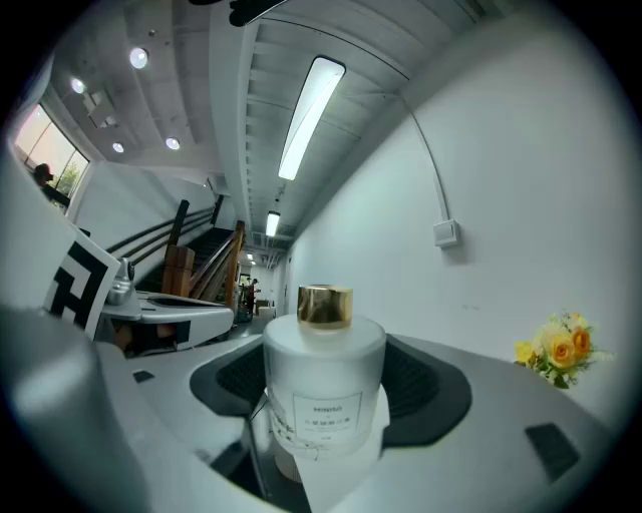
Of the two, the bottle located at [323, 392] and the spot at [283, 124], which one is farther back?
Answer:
spot at [283, 124]
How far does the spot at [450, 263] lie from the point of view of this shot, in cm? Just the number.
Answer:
47
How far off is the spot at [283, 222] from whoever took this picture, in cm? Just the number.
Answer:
328
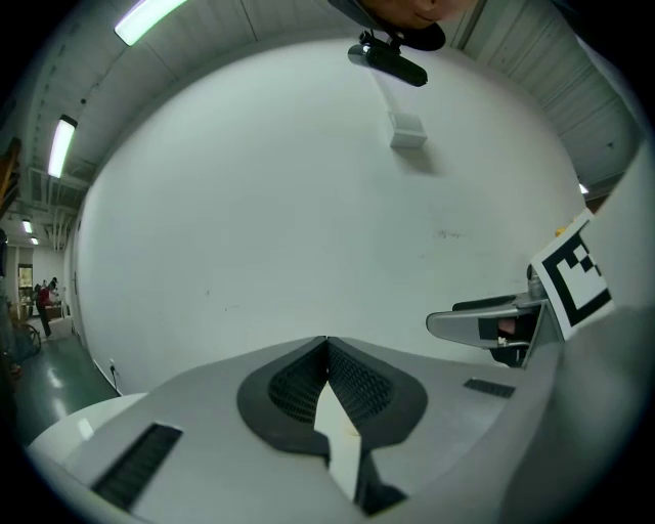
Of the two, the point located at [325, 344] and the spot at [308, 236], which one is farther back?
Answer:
spot at [308, 236]
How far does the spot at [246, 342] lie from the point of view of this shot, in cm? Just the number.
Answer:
30
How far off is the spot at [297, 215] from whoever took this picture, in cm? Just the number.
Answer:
31
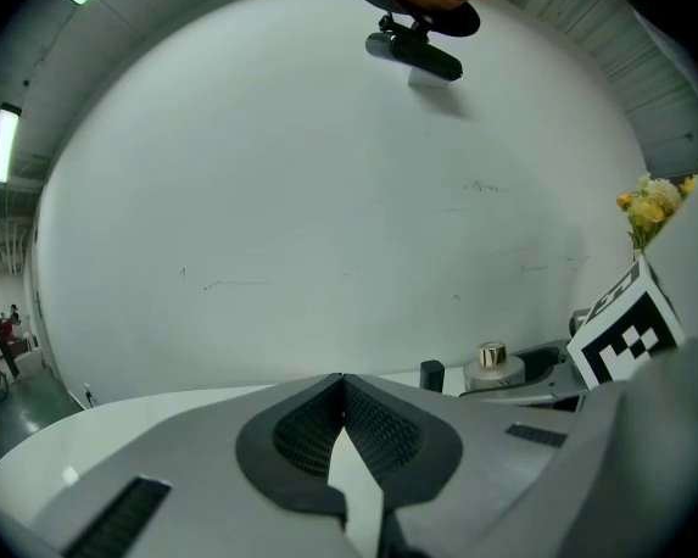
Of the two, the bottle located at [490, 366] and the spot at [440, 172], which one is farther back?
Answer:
spot at [440, 172]
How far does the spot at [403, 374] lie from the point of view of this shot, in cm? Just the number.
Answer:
28
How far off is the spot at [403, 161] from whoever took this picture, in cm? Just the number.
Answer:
26
